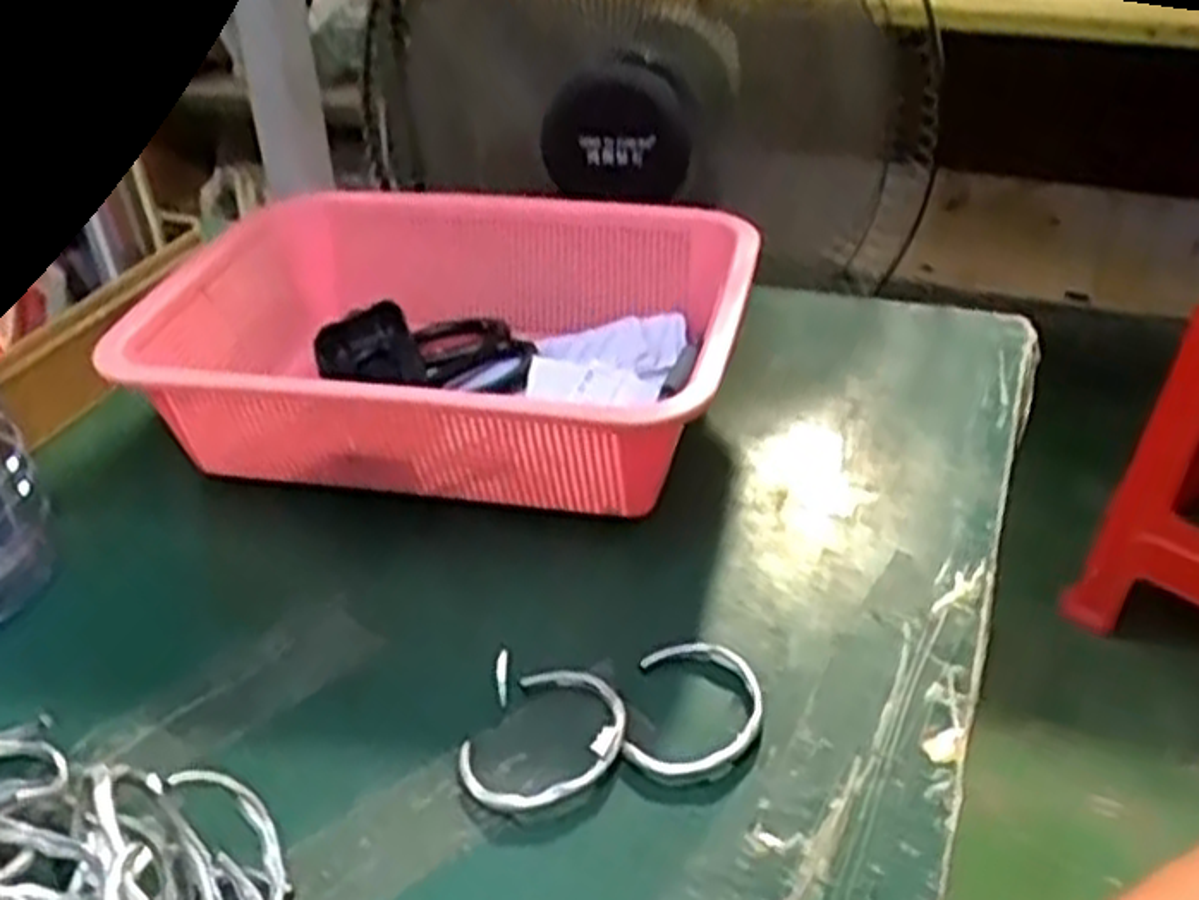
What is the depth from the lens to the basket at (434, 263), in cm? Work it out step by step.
Edges: (111, 326), (728, 368)
Real size across the view ≈ 32.8 cm
Size in pixels = √((728 − 111)² + (368 − 326)²) = 618 px
Focal length ≈ 1150 px
Distance from the camera = focal length × real size ÷ size in pixels = 1150 × 32.8 ÷ 618 = 61.0 cm
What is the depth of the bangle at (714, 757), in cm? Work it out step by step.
Edges: (624, 740), (757, 740)
Real size across the view ≈ 5.1 cm
Size in pixels = 757 − 624 = 133 px
Distance from the camera = focal length × real size ÷ size in pixels = 1150 × 5.1 ÷ 133 = 44.1 cm
